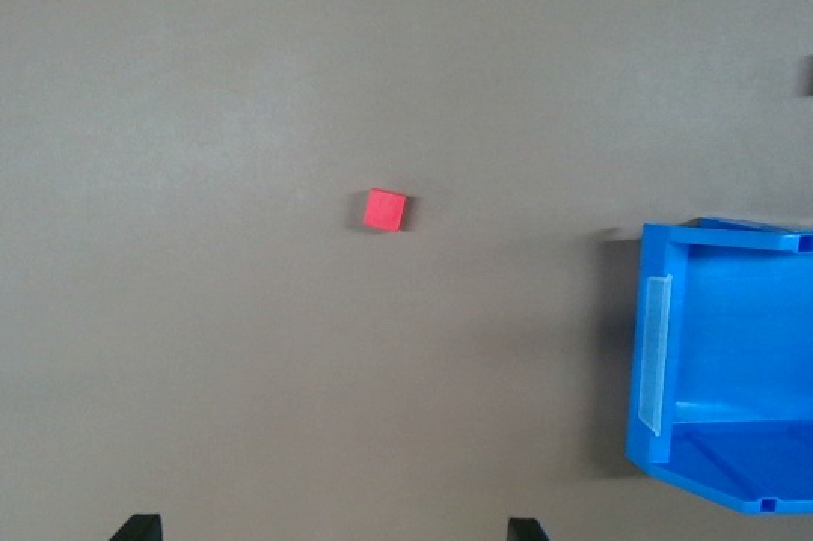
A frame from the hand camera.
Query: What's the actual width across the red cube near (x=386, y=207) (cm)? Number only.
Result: 3.4
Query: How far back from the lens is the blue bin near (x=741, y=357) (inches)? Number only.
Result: 23.3
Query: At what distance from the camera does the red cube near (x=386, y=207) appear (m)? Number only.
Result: 0.552
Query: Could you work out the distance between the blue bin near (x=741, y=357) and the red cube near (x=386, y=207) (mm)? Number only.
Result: 392
